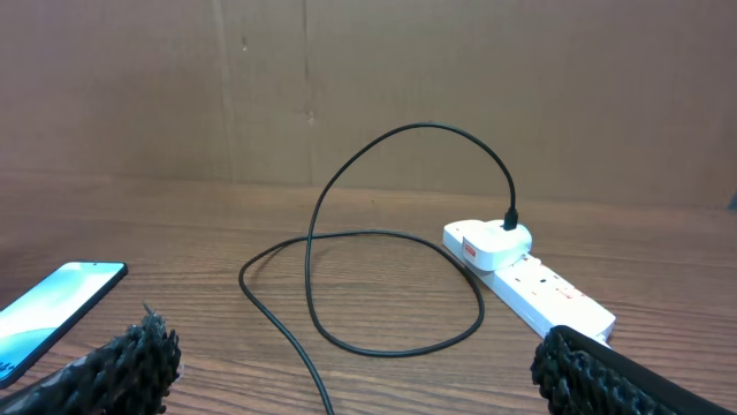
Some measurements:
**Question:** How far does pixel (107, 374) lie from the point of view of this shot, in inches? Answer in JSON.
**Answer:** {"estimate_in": 2.7}

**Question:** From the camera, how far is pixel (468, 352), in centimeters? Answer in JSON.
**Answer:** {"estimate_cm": 32.2}

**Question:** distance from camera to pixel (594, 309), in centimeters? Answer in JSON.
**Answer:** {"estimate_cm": 33.2}

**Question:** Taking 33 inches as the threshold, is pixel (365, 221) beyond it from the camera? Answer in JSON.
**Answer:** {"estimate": false}

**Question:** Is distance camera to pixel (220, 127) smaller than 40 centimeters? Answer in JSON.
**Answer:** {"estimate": false}

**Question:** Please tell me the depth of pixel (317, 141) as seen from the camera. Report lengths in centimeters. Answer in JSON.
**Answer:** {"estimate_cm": 61.9}

